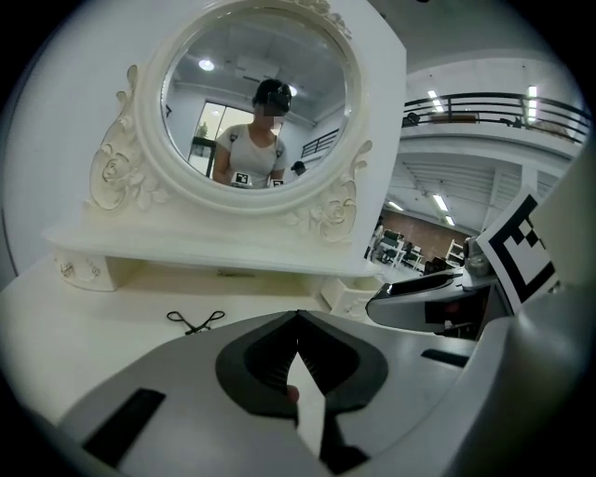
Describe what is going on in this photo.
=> A grey and black gripper reaches over a cream-white vanity with carved floral decoration. A person in a light top and dark headwear is reflected in the round mirror, and a small dark metal tool with looped handles lies on the surface. Behind it is a large indoor space with ceiling lights and a railed upper level.
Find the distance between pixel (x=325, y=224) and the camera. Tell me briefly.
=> About 14.2 inches from the camera.
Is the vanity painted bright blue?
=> No, it is cream-white.
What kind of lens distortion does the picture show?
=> Strong fisheye curvature with dark corners.
